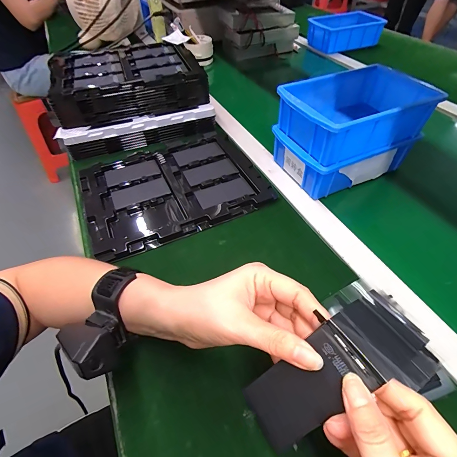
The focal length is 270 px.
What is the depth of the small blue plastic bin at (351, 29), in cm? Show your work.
Edges: (307, 35), (386, 23)
Physical size ≈ 25.2 cm
Size in the image = sqrt((386 - 307)^2 + (35 - 23)^2) = 80 px
Depth = focal length * physical size / size in the image = 270 * 25.2 / 80 = 85.0 cm
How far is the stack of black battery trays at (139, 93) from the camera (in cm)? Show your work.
Edges: (49, 107), (207, 76)
Physical size ≈ 32.8 cm
Size in the image = sqrt((207 - 49)^2 + (107 - 76)^2) = 161 px
Depth = focal length * physical size / size in the image = 270 * 32.8 / 161 = 55.0 cm
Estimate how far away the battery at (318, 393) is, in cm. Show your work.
Edges: (261, 429), (356, 346)
Physical size ≈ 8.5 cm
Size in the image = sqrt((356 - 261)^2 + (429 - 346)^2) = 126 px
Depth = focal length * physical size / size in the image = 270 * 8.5 / 126 = 18.2 cm
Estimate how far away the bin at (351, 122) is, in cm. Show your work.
Edges: (282, 130), (446, 94)
Physical size ≈ 25.6 cm
Size in the image = sqrt((446 - 282)^2 + (130 - 94)^2) = 168 px
Depth = focal length * physical size / size in the image = 270 * 25.6 / 168 = 41.1 cm
